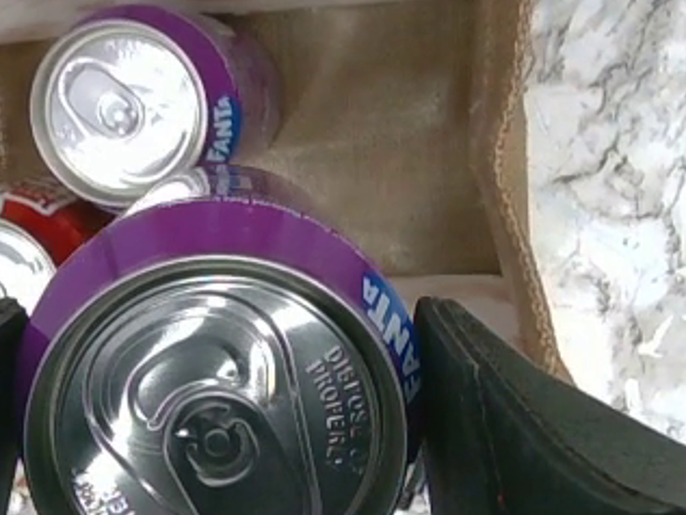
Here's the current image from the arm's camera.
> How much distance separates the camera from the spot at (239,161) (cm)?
27.3
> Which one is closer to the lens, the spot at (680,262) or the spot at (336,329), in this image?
spot at (336,329)
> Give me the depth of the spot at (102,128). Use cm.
24.2
